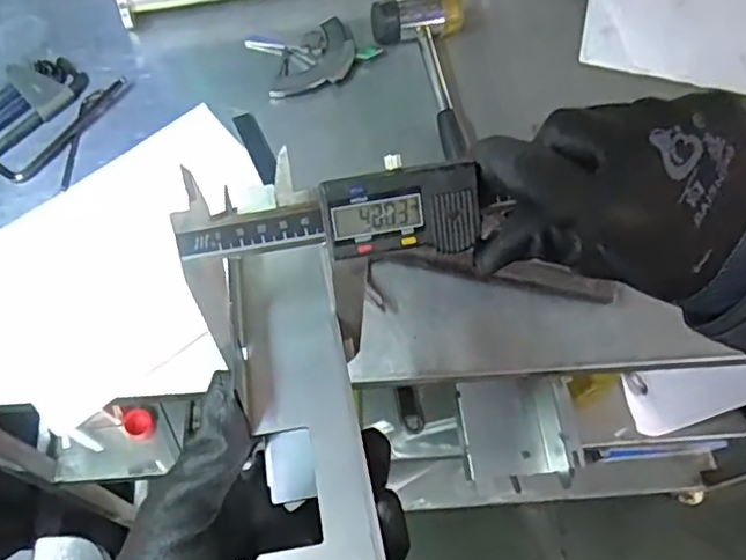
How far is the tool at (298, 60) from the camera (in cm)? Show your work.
Edge pixels: (246, 48), (343, 23)
Real size parallel to the image plane ≈ 10.8 cm
Size in pixels = √((343 − 246)² + (48 − 23)²) = 100 px
Focal length ≈ 670 px
Distance from the camera = focal length × real size / size in pixels = 670 × 10.8 / 100 = 72.4 cm
